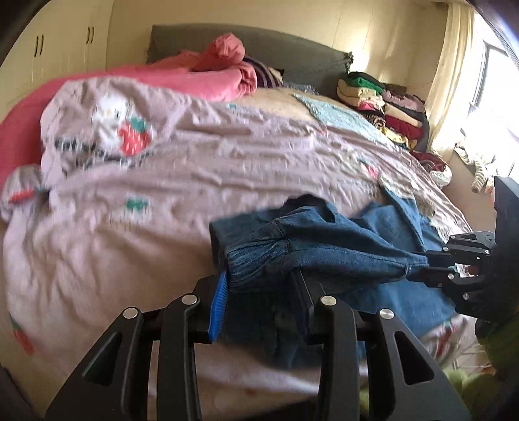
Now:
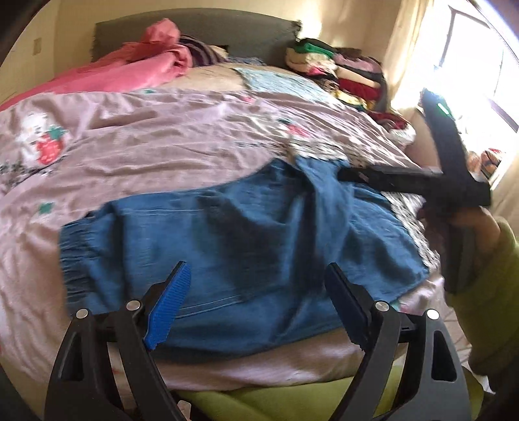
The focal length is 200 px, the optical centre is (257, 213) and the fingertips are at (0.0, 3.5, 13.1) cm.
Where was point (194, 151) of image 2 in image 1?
[305, 180]
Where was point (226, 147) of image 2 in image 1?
[330, 181]
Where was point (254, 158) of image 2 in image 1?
[353, 195]
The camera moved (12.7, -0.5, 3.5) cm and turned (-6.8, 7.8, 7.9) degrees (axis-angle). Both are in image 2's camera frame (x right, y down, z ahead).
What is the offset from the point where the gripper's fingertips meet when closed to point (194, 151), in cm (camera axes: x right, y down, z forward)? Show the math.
In image 1: (305, 180)
Lens distortion: too large to triangulate
Depth by eye: about 30.0 cm
Right of the camera: about -10.2 cm
Down from the camera: about -10.1 cm
Offset = (right, down, depth) - fingertips = (-10.2, -10.1, 30.0) - (0.0, 3.5, 13.1) = (-10.2, -13.6, 16.9) cm
Between the fingers? no
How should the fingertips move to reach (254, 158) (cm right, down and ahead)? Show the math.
In image 1: (353, 195)
Lens distortion: too large to triangulate
Depth by eye: about 31.5 cm
Right of the camera: about -0.5 cm
Down from the camera: about -8.9 cm
Offset = (right, down, depth) - fingertips = (-0.5, -8.9, 31.5) - (0.0, 3.5, 13.1) = (-0.5, -12.4, 18.4) cm
Between the fingers? no
